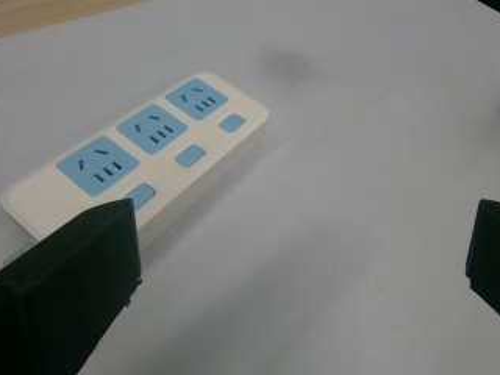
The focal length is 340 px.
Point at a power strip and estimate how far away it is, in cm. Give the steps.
Position in the image: (160, 155)
Edge pixels: (38, 240), (260, 104)
Size in pixels = sqrt((260 - 38)^2 + (240 - 104)^2) = 260 px
Real size: about 16.4 cm
Depth = focal length * real size / size in pixels = 340 * 16.4 / 260 = 21.4 cm
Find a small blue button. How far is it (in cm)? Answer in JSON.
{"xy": [192, 152], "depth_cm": 21.9}
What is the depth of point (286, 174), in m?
0.261
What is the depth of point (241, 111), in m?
0.248
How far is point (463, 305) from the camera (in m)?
0.225
